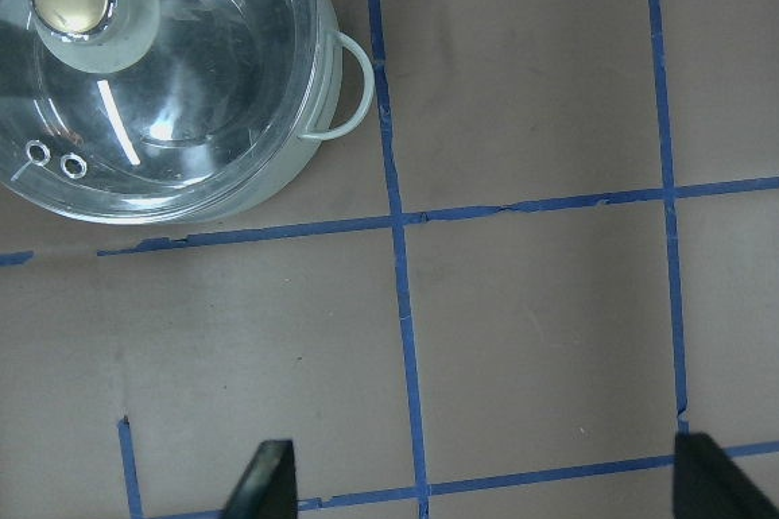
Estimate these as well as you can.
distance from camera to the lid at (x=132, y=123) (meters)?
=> About 0.445 metres from the camera.
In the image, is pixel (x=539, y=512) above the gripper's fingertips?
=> No.
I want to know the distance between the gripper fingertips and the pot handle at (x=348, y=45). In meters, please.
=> The pot handle at (x=348, y=45) is 0.302 metres away.
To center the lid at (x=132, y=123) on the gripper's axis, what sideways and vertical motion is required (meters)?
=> It's 0.227 metres left and 0.097 metres up.
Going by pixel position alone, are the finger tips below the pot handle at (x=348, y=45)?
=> Yes.
